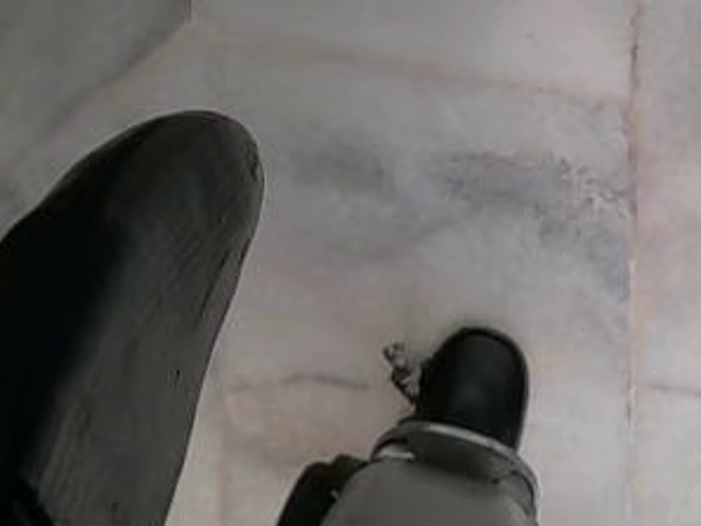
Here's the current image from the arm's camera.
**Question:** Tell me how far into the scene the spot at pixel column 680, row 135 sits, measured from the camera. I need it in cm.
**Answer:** 59

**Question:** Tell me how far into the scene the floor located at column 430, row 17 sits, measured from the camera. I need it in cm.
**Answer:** 62

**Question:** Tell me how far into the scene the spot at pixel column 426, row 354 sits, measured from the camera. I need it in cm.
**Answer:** 63

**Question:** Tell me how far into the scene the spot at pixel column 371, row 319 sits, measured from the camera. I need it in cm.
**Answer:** 64

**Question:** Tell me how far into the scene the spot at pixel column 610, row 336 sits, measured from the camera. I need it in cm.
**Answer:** 61

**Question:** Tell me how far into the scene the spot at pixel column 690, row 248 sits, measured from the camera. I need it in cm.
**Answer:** 60

